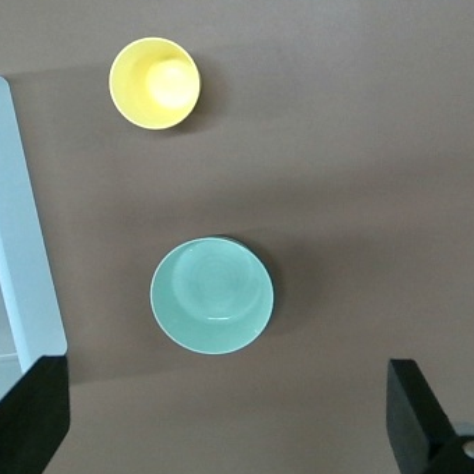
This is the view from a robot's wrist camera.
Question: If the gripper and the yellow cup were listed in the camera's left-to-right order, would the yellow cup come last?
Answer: no

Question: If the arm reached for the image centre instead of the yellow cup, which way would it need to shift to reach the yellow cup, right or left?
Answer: left

